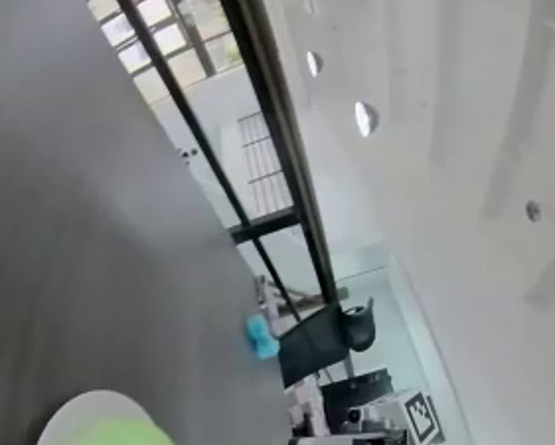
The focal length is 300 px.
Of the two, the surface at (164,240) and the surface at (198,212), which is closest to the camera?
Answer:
The surface at (164,240)
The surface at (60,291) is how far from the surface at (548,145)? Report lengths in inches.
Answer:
154.2 inches
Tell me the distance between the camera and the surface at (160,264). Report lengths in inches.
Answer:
17.2 inches
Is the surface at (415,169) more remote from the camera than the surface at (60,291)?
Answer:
Yes
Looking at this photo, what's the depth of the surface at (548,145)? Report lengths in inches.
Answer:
101.0 inches
